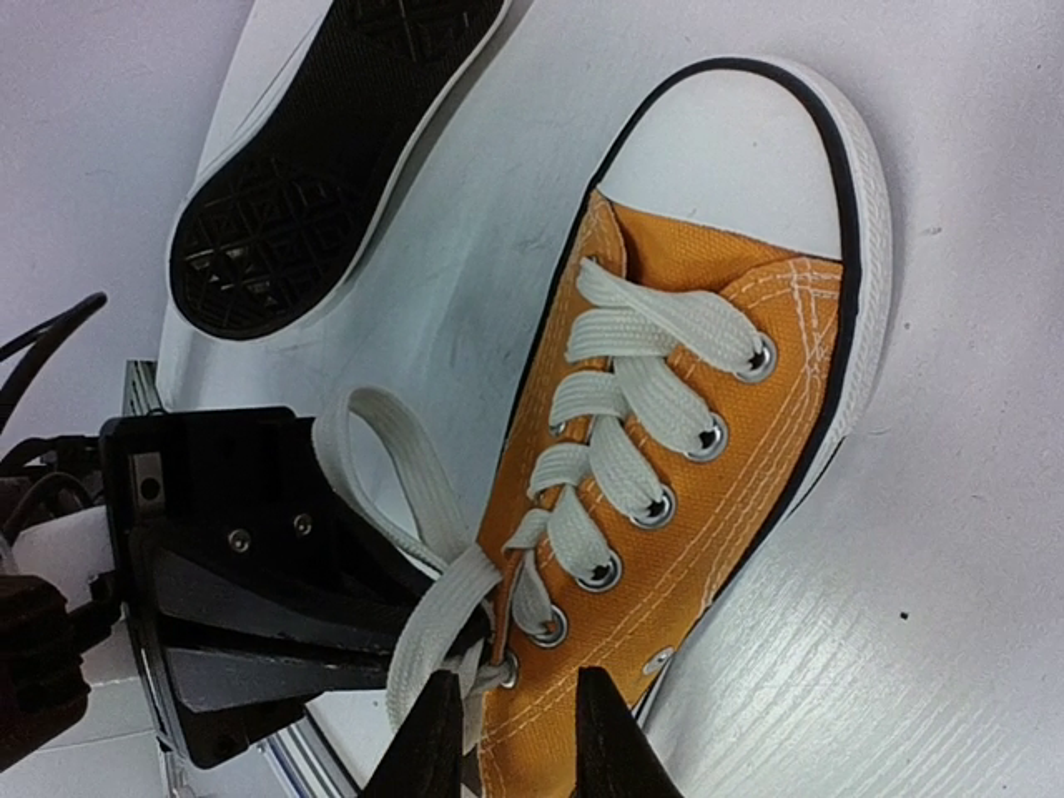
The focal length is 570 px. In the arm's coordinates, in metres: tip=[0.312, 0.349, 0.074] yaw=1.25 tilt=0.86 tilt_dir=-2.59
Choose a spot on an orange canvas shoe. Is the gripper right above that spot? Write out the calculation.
Orange canvas shoe: pixel (700, 374)
Where the gripper would land: (596, 654)
Offset right in the picture ≈ 0.020 m
Offset up in the picture ≈ 0.056 m
Picture right, in the arm's axes = (cos(yaw), sin(yaw)) = (cos(1.25), sin(1.25)) = (0.315, 0.949)
Picture up, in the arm's axes = (-sin(yaw), cos(yaw)) = (-0.949, 0.315)
Move = offset right · picture right + offset up · picture up = 0.020 · (0.315, 0.949) + 0.056 · (-0.949, 0.315) = (-0.047, 0.037) m
Target = tip + move = (0.312, 0.349) + (-0.047, 0.037) = (0.265, 0.386) m
Length of the move = √((-0.047)² + 0.037²) = 0.060 m
Lined up (within 0.02 m)? 0.060 ≥ 0.02, so no
